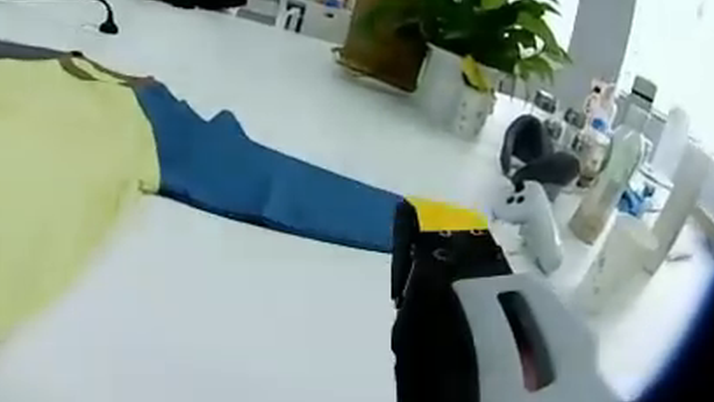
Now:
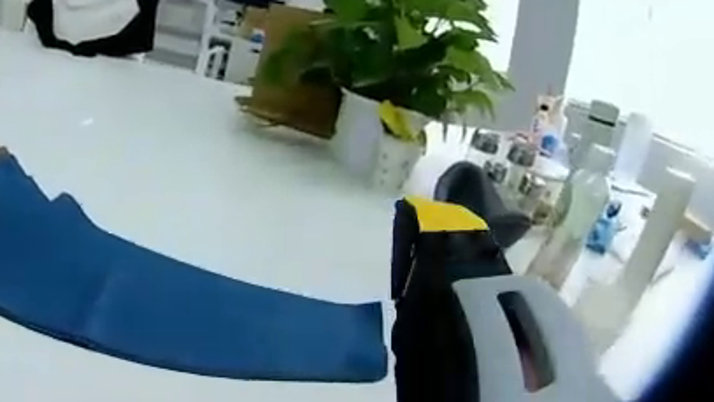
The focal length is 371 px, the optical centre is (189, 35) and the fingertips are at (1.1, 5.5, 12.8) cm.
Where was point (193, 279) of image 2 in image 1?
[344, 185]
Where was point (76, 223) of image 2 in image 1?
[238, 135]
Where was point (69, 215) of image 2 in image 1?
[231, 128]
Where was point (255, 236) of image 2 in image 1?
[370, 156]
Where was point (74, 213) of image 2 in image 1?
[235, 127]
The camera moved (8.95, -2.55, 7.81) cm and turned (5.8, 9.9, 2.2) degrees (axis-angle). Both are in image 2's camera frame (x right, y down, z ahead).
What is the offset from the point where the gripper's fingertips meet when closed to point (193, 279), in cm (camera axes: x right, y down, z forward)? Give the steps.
Same point in image 1: (344, 185)
Lens distortion: too large to triangulate
Estimated depth ≈ 25.6 cm
Right of the camera ≈ 0.4 cm
Down from the camera ≈ 20.1 cm
From the fingertips = (right, down, depth) − fingertips = (0.4, 20.1, 25.6) − (1.1, 5.5, 12.8) = (-0.7, 14.6, 12.8) cm
Between the fingers? no
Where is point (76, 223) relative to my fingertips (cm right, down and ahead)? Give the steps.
Same point in image 1: (238, 135)
Lens distortion: too large to triangulate
Estimated depth ≈ 28.9 cm
Right of the camera ≈ -10.1 cm
Down from the camera ≈ 16.8 cm
From the fingertips = (right, down, depth) − fingertips = (-10.1, 16.8, 28.9) − (1.1, 5.5, 12.8) = (-11.2, 11.3, 16.1) cm
Between the fingers? no
